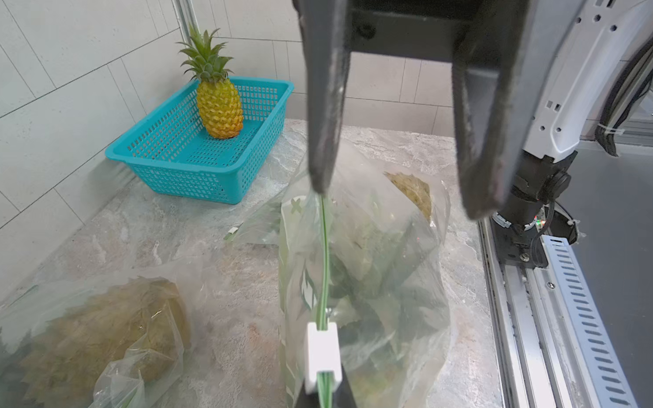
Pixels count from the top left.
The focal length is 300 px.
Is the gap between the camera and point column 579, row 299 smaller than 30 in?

Yep

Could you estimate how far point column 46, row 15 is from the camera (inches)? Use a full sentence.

The depth of point column 46, row 15 is 18.2 in.

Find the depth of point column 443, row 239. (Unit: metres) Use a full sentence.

Relative to the camera, point column 443, row 239 sits at a depth of 0.490 m.

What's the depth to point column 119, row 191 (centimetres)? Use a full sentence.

The z-distance from the camera to point column 119, row 191 is 60.0 cm.

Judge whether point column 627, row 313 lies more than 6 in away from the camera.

Yep

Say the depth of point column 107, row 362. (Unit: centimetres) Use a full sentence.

The depth of point column 107, row 362 is 28.0 cm.

